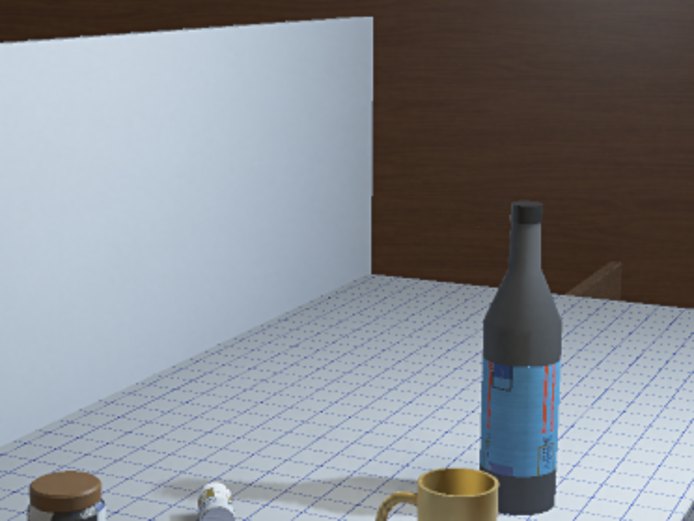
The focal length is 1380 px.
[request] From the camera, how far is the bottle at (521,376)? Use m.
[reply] 1.31
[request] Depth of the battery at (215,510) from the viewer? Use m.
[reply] 1.28
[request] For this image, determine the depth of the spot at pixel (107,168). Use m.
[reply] 1.66
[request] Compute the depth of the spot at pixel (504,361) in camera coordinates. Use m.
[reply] 1.32
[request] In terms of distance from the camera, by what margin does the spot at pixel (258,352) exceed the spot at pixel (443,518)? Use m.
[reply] 0.79
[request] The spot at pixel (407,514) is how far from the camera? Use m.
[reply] 1.34
